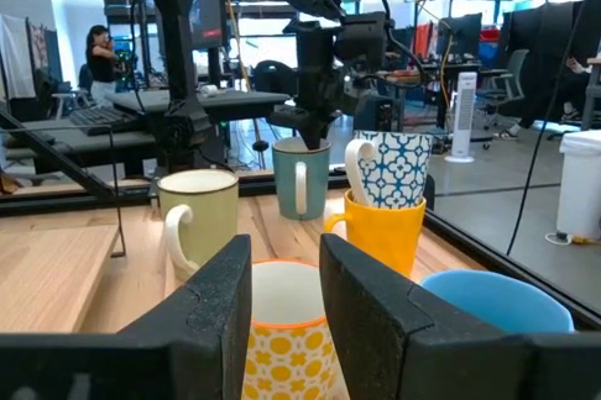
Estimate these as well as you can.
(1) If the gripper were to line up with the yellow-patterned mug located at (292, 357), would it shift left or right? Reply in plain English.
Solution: The lateral correction needed for the yellow-patterned mug located at (292, 357) is to the right.
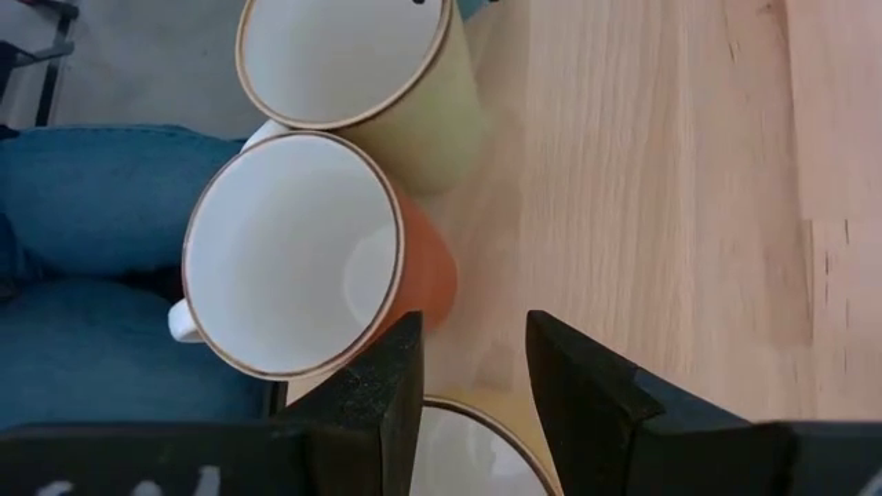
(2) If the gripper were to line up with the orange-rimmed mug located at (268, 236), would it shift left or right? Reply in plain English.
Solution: The lateral correction needed for the orange-rimmed mug located at (268, 236) is to the left.
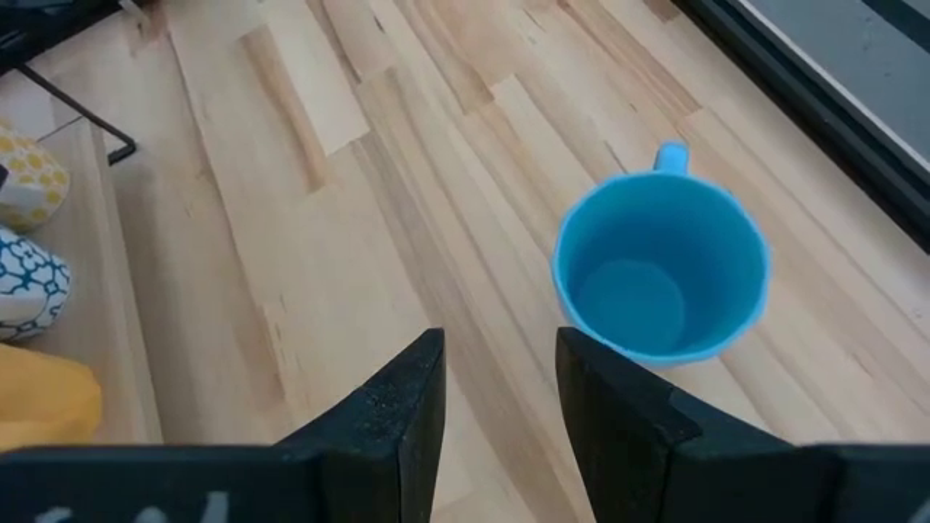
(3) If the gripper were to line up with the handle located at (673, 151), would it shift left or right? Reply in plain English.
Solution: The lateral correction needed for the handle located at (673, 151) is to the right.
